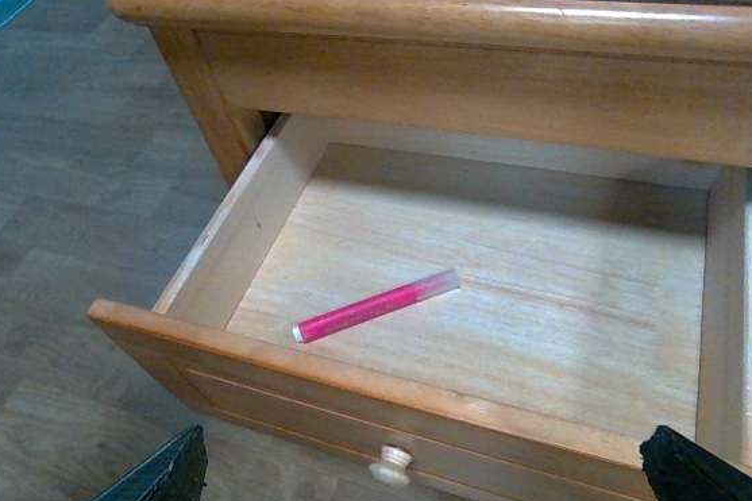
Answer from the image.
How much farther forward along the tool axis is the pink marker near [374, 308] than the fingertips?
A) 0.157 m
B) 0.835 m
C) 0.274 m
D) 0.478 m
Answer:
C) 0.274 m
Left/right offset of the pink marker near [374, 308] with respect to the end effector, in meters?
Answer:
0.007 m to the left
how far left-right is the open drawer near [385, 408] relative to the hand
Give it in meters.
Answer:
0.002 m to the left
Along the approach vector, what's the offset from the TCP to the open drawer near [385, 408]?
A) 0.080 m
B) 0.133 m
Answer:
B) 0.133 m
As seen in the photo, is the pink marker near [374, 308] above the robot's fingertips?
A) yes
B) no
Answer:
A) yes
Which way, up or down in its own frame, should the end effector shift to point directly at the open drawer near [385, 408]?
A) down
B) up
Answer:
A) down
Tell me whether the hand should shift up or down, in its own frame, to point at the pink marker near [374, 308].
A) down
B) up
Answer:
A) down
